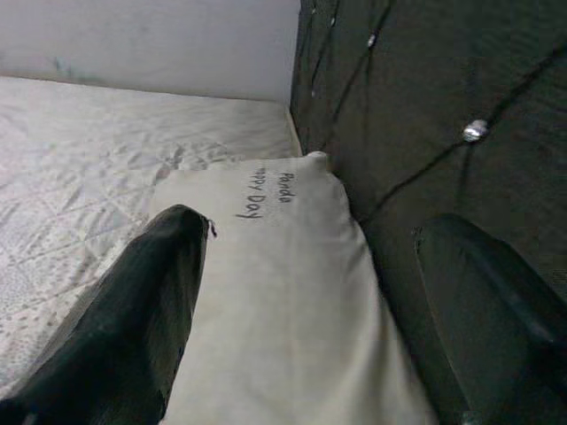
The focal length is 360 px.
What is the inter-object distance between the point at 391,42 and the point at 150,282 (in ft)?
1.517

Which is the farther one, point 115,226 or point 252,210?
point 115,226

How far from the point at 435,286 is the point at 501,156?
0.200 meters

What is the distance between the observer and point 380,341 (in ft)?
1.016

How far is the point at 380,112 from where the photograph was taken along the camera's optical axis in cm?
46.3

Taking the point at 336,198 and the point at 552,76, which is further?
the point at 336,198

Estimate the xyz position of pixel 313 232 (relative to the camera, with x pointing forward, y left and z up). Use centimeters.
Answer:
(42.3, -3.4, -2.7)

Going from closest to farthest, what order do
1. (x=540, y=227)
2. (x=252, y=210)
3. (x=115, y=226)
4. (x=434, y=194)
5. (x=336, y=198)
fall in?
(x=540, y=227) → (x=434, y=194) → (x=252, y=210) → (x=336, y=198) → (x=115, y=226)

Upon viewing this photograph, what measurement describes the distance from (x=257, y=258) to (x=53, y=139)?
2.671 ft

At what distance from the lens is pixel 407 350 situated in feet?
1.072

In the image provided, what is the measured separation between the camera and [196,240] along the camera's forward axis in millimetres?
87

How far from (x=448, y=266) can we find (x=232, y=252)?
311mm

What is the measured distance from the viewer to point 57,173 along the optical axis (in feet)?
2.564

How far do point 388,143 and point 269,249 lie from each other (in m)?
0.192

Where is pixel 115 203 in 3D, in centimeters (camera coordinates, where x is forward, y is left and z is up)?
(71.6, 33.5, 1.3)

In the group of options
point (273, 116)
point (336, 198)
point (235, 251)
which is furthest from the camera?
point (273, 116)

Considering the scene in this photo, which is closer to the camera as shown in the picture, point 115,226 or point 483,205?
point 483,205

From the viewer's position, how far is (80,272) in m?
0.556

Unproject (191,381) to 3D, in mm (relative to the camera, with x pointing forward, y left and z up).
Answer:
(271, 69, -129)

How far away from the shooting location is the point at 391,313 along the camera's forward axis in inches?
14.03

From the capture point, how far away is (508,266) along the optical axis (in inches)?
2.83

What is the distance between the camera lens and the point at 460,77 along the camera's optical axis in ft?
0.995

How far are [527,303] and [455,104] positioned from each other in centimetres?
28.4
